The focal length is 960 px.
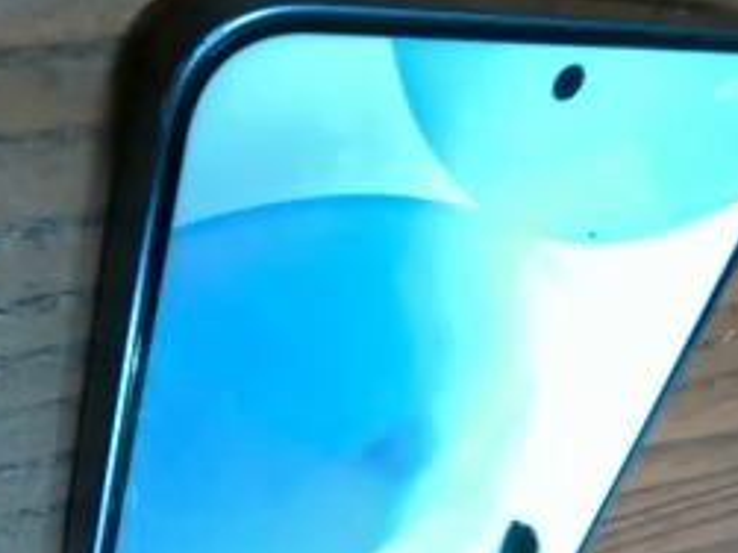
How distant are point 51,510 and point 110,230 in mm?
32

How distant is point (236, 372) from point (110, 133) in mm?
24

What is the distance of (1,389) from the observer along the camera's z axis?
80 mm

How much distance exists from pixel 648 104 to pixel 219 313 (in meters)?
0.045

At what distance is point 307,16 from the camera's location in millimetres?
69

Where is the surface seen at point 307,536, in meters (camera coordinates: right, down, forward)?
(-0.007, 0.028, 0.103)

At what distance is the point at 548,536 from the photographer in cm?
13.0

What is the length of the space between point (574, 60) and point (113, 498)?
56mm

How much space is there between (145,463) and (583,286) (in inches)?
1.92

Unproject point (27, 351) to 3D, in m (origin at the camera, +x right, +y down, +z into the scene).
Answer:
(-0.030, 0.007, 0.080)

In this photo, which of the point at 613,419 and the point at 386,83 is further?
the point at 613,419

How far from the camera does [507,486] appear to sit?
117 mm

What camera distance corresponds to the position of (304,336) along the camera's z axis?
86mm

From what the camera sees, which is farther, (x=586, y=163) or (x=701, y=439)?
(x=701, y=439)

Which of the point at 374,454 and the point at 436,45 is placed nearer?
the point at 436,45

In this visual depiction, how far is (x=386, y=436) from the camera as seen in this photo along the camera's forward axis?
10.0 centimetres

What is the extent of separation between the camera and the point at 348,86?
0.242ft

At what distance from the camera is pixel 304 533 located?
4.01 inches

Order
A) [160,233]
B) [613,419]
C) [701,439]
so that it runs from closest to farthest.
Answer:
[160,233] → [613,419] → [701,439]

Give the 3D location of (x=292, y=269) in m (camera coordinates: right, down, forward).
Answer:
(-0.007, -0.001, 0.081)

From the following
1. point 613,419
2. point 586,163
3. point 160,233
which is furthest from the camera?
point 613,419

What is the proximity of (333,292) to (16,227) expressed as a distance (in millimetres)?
28

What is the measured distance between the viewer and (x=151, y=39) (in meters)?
0.070
